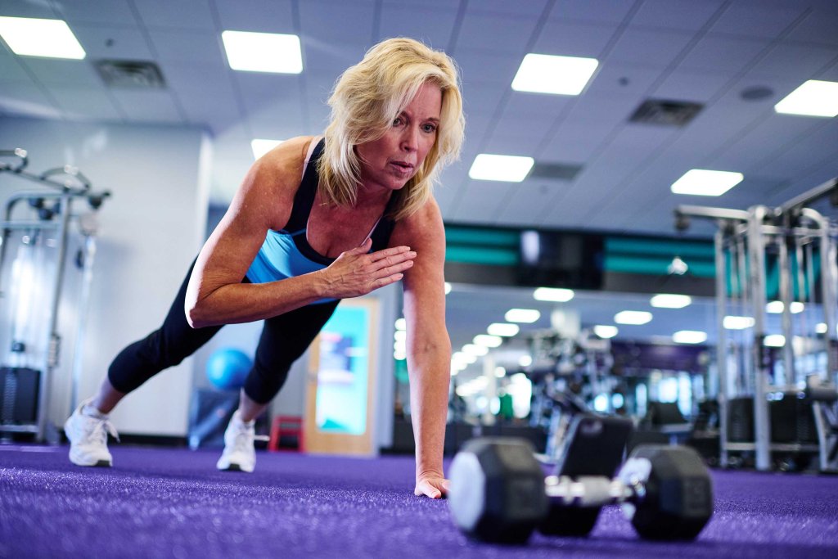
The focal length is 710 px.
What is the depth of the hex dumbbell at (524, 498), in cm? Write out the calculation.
Endpoints: (448, 493), (712, 493)
Actual size: about 29.8 cm
Size in pixels = 712 - 448 = 264 px
Depth = focal length * actual size / size in pixels = 710 * 29.8 / 264 = 80.1 cm
